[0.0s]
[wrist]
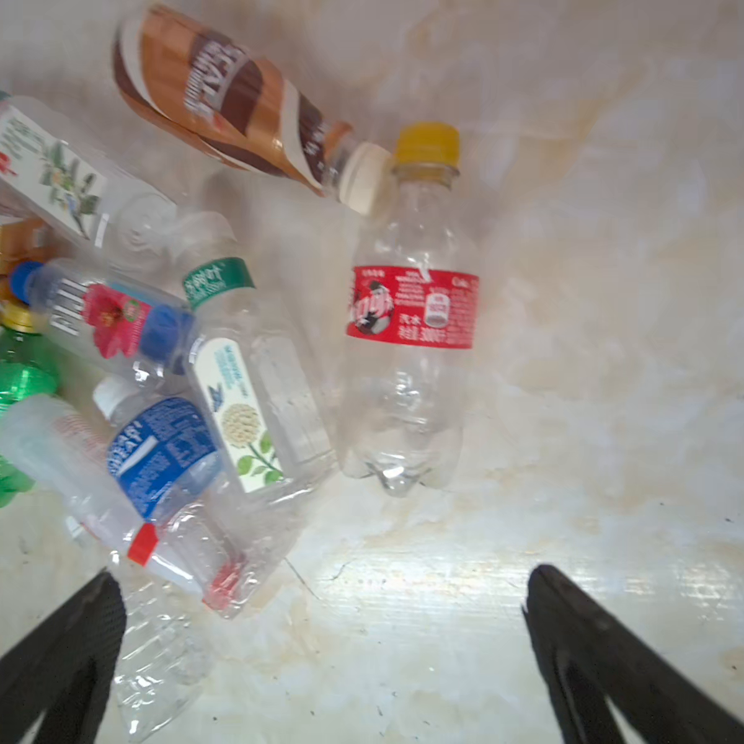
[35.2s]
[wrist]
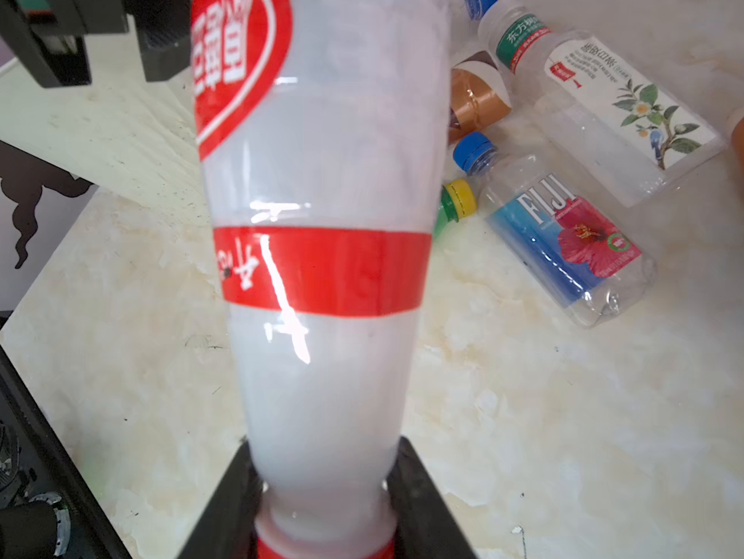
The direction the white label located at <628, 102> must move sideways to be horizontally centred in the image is left.
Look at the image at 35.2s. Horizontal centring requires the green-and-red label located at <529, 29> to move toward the left.
